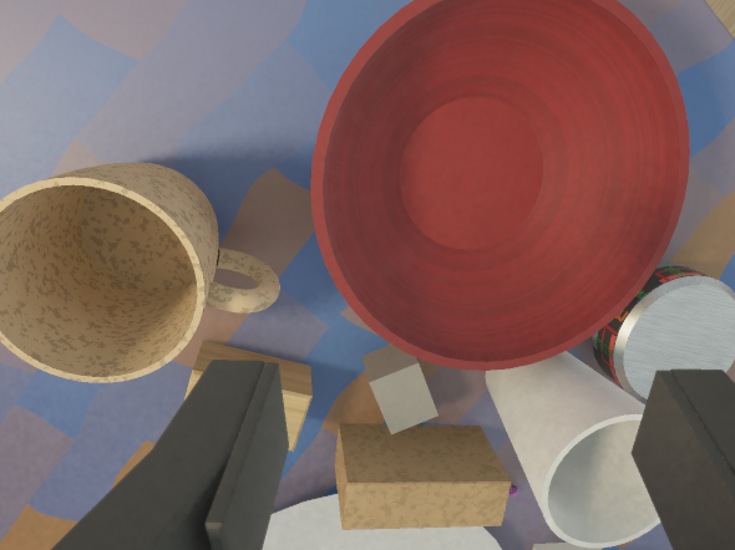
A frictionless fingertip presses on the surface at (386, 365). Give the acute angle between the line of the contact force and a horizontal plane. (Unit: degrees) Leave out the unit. 0
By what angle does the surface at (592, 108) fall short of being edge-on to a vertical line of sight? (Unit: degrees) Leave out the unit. 44
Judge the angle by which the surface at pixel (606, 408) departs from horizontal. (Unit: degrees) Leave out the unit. 84
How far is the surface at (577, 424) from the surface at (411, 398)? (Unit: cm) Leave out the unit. 9.8
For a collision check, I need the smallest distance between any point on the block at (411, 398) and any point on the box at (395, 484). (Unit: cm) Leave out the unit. 1.3
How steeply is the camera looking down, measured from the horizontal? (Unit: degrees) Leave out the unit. 71
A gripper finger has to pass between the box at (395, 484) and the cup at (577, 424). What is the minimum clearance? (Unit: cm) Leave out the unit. 1.5
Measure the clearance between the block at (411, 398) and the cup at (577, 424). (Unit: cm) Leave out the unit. 3.5
